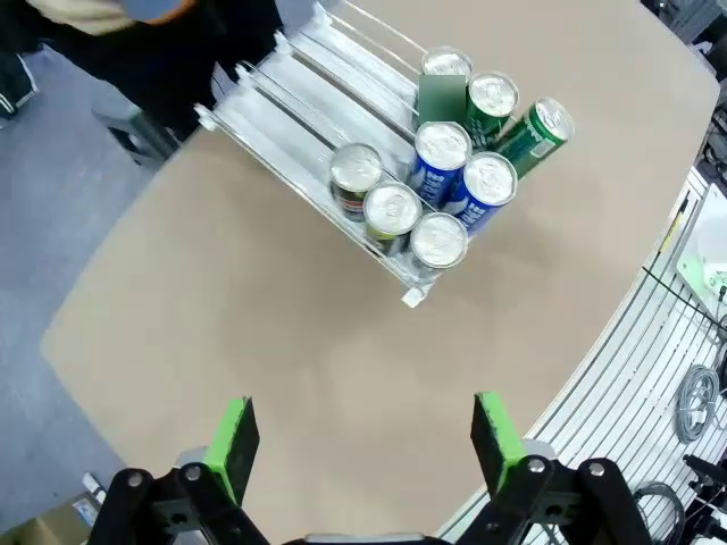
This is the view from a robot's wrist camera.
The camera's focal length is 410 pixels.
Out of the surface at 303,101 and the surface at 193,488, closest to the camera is the surface at 193,488.
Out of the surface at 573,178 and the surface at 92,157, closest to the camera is the surface at 573,178.
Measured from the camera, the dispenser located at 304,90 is 51 centimetres away.
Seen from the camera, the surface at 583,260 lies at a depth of 49 centimetres.
